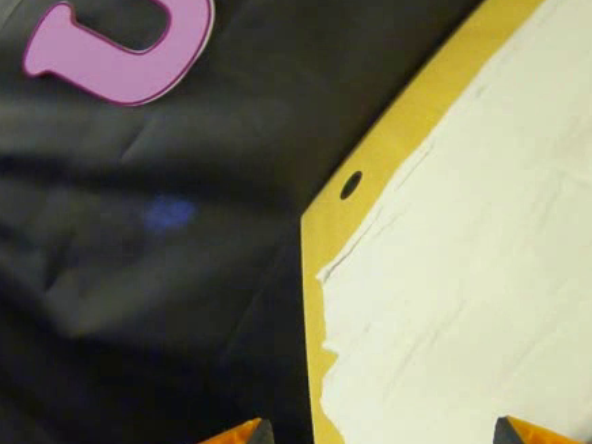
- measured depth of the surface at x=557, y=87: 0.31 metres
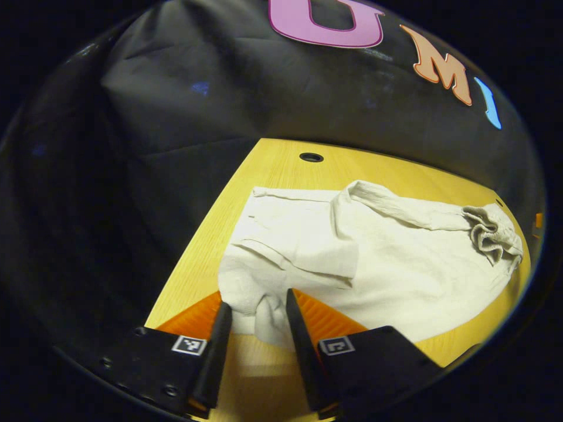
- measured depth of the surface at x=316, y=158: 0.40 metres
